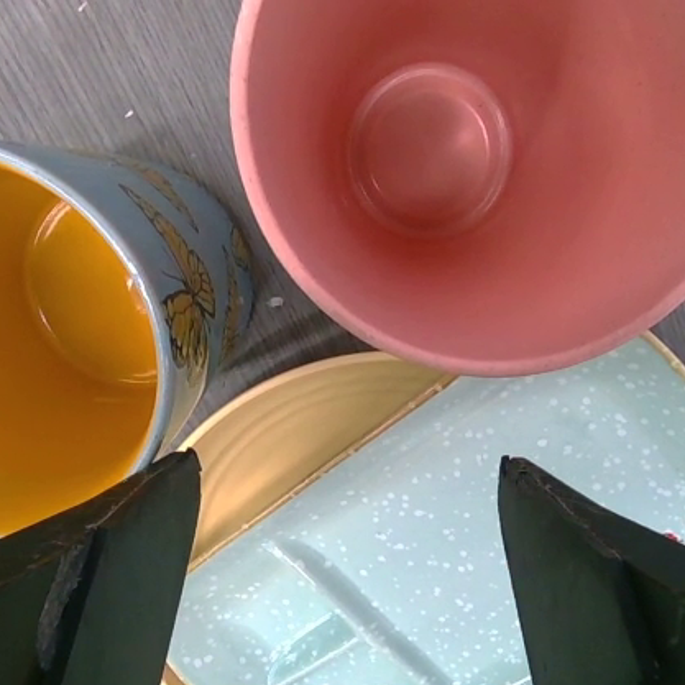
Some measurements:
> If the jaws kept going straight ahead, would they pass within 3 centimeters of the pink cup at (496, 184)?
no
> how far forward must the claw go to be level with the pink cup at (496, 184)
About 11.7 centimeters, forward only.
